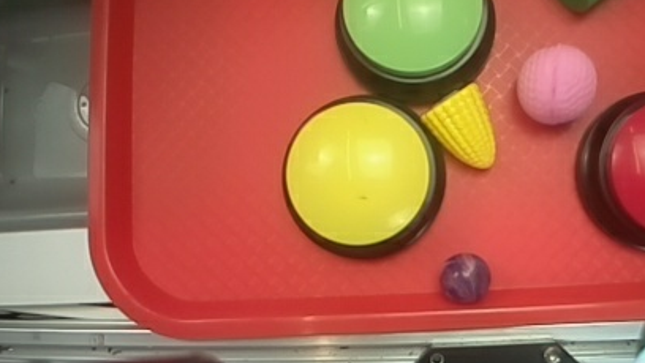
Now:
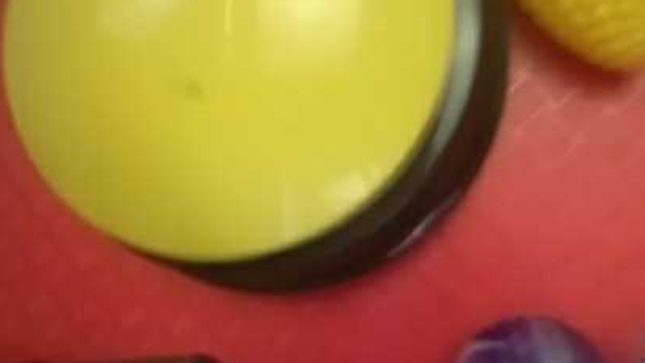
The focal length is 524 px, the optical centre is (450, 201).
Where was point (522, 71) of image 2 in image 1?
[450, 170]
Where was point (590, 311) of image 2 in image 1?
[484, 251]
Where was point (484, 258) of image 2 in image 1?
[445, 237]
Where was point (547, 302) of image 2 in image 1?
[468, 250]
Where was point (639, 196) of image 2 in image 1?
[495, 209]
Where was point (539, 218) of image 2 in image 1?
[462, 221]
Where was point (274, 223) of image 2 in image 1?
[385, 231]
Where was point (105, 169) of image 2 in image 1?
[334, 221]
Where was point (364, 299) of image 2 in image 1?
[404, 257]
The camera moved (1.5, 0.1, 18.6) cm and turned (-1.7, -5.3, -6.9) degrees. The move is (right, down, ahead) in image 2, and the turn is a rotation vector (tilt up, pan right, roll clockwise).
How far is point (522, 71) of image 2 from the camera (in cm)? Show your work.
In image 1: (450, 170)
Lens distortion: small
With the camera's turn undone = (450, 170) rotated by (1.7, 5.3, 6.9) degrees = (503, 157)
Shift in y = 157 - 71 = 86 px
Pixels from centre = 157 - 201 = -44 px
Depth = (focal length * move down - pixels from centre * move ahead) / shift = (524 * 0.1 - (-44) * 18.6) / 86 = (52.4 - (-818.4)) / 86 = 870.8 / 86 = 10.1 cm
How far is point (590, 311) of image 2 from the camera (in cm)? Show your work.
In image 1: (484, 251)
Lens distortion: small
With the camera's turn undone = (484, 251) rotated by (1.7, 5.3, 6.9) degrees = (527, 242)
Shift in y = 242 - 311 = -69 px
Pixels from centre = 242 - 201 = 41 px
Depth = (focal length * move down - pixels from centre * move ahead) / shift = (524 * 0.1 - 41 * 18.6) / (-69) = (52.4 - 762.6) / (-69) = -710.2 / (-69) = 10.3 cm
